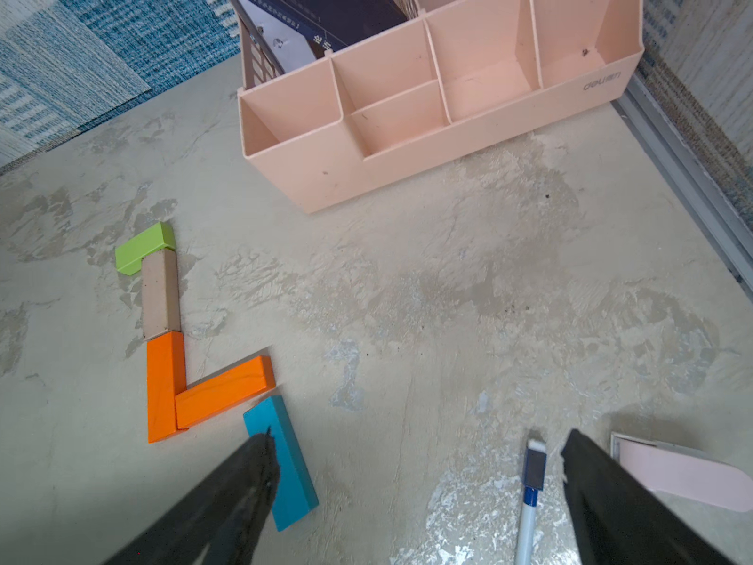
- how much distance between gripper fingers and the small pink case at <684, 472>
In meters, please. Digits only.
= 0.188
